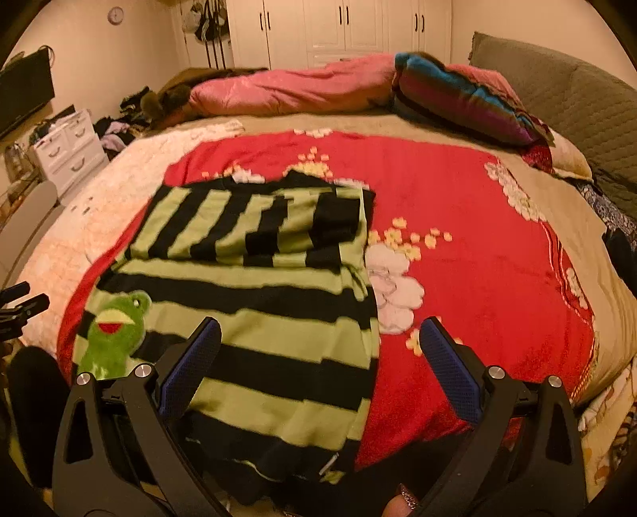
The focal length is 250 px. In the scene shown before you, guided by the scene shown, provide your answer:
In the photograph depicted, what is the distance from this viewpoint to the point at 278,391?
19.9 cm

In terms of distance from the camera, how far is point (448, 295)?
257 mm

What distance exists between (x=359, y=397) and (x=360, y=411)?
0.043 ft

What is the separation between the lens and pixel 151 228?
34.2 centimetres

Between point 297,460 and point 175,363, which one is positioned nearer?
point 175,363

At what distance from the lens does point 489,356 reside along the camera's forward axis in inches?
7.67

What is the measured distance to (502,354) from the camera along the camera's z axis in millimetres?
193

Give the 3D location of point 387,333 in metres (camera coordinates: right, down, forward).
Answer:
(0.069, 0.081, 0.231)

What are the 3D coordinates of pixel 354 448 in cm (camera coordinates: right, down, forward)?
(3.2, 17.3, 16.5)

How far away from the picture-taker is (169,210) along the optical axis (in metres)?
0.365

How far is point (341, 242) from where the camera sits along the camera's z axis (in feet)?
1.028

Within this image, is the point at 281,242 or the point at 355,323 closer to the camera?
the point at 355,323

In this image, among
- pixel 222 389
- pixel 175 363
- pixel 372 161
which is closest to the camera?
pixel 175 363

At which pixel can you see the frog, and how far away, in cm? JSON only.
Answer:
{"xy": [114, 326], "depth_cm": 22.1}

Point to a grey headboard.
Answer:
[577, 107]

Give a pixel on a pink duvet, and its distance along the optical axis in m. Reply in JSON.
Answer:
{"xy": [295, 90], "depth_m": 0.755}

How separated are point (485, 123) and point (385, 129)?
1.147ft

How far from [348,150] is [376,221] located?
0.803 ft

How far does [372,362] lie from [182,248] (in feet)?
0.955

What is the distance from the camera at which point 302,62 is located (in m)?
2.009
